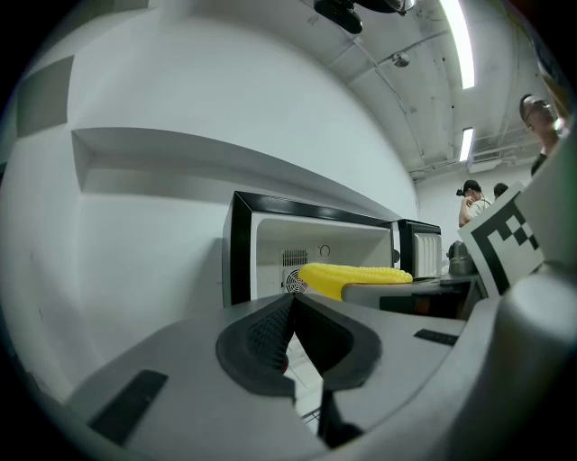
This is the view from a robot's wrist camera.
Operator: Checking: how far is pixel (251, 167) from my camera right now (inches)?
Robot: 18.6 inches
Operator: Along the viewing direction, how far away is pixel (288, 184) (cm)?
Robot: 62.2 centimetres
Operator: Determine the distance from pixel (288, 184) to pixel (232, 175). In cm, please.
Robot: 25.7 centimetres
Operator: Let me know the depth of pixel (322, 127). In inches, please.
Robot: 23.5 inches
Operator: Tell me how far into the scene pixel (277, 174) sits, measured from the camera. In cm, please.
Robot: 53.3 centimetres
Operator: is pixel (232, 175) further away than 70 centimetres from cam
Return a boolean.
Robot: False
